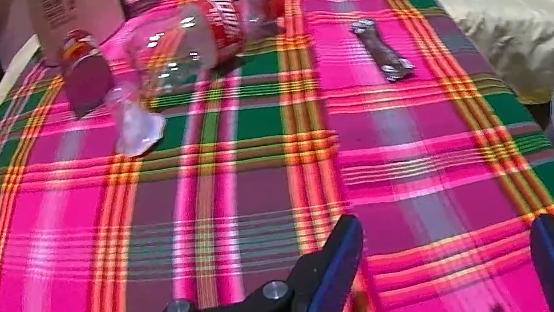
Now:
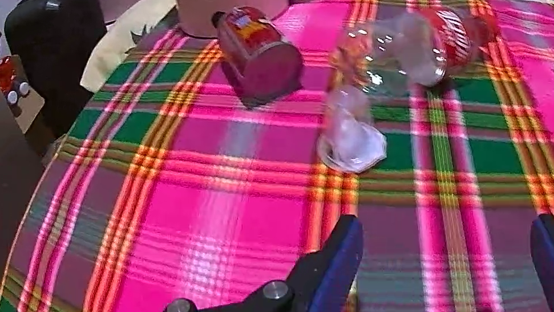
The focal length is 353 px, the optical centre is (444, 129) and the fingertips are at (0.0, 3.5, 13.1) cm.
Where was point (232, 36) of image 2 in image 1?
[62, 58]
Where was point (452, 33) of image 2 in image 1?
[220, 14]
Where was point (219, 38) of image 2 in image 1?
[63, 63]
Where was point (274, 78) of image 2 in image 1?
[94, 88]
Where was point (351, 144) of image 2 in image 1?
[135, 132]
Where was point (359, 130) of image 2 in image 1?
[144, 119]
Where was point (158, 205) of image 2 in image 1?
[18, 211]
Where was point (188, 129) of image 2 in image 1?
[38, 146]
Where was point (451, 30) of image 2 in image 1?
[219, 11]
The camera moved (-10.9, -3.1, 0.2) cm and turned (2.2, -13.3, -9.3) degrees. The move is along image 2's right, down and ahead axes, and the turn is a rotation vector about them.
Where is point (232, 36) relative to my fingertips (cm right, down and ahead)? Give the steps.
Match in image 1: (62, 58)
Lens distortion: too large to triangulate
Estimated depth ≈ 22.7 cm
Right of the camera ≈ -16.2 cm
Down from the camera ≈ -7.1 cm
From the fingertips = (right, down, depth) − fingertips = (-16.2, -7.1, 22.7) − (0.0, 3.5, 13.1) = (-16.2, -10.6, 9.6) cm
Would closing now pinch that exact spot? no
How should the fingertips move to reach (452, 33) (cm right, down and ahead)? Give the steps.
Match in image 1: (220, 14)
Lens distortion: too large to triangulate
Estimated depth ≈ 25.8 cm
Right of the camera ≈ 0.6 cm
Down from the camera ≈ -7.2 cm
From the fingertips = (right, down, depth) − fingertips = (0.6, -7.2, 25.8) − (0.0, 3.5, 13.1) = (0.6, -10.7, 12.7) cm
Would closing now pinch that exact spot? no
